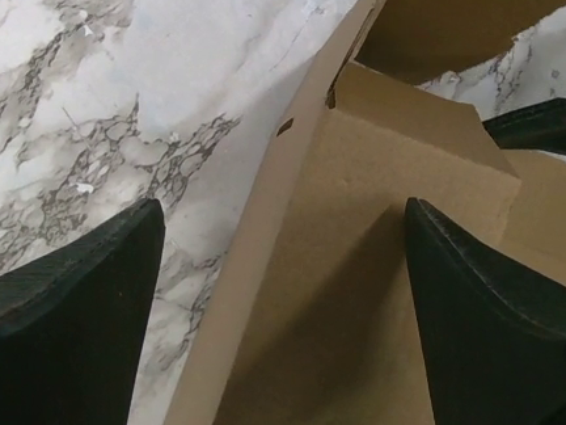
- How far is the cardboard seen at column 301, row 375 from my fingertips? Roughly is fine.
- That's about 4 centimeters.
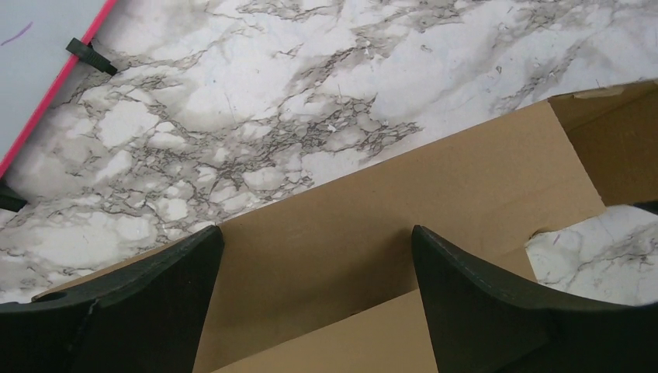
- How far is the whiteboard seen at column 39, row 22 from my fingertips? Roughly is fine.
- That's about 31 centimeters.
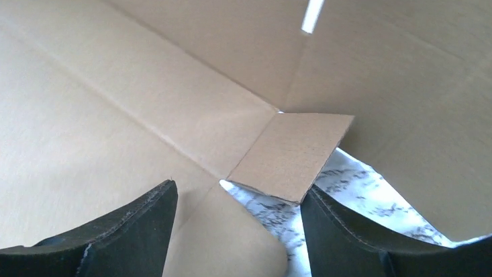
- How far is the cardboard seen at column 101, row 113 from my fingertips? Roughly is fine.
- That's about 10 centimeters.
